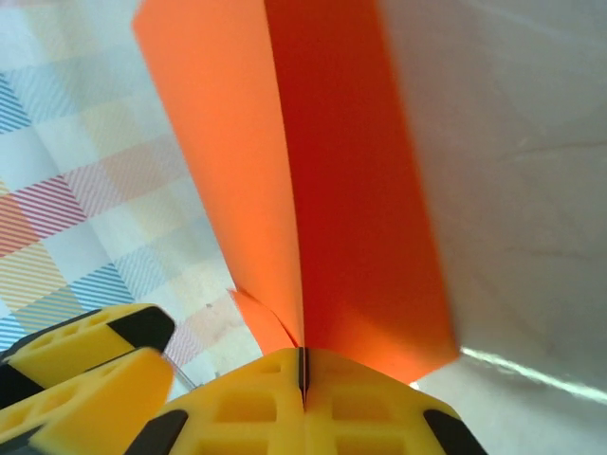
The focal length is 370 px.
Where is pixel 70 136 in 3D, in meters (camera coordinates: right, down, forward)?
(-0.212, -0.086, 0.343)

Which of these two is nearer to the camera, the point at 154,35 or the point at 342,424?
the point at 342,424

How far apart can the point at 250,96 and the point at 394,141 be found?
0.130ft

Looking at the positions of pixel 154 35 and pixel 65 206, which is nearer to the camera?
pixel 154 35

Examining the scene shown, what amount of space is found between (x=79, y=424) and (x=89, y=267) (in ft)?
2.10

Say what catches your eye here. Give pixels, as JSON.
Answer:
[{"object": "chequered wall", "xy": [86, 190]}]

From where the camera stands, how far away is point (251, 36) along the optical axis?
0.08 meters

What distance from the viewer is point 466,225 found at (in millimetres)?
67

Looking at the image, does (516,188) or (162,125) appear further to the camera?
(162,125)

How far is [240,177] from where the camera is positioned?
4.47 inches

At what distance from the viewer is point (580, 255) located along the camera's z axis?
0.178 ft

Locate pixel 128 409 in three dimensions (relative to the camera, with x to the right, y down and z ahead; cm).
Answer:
(-5.3, 5.7, 11.5)

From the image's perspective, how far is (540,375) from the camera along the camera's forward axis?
0.07m

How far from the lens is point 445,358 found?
3.36 inches

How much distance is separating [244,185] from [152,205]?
0.14m

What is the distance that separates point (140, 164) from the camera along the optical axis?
0.21 m

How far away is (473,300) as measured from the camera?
0.07 meters

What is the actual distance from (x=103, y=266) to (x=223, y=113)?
66.9cm
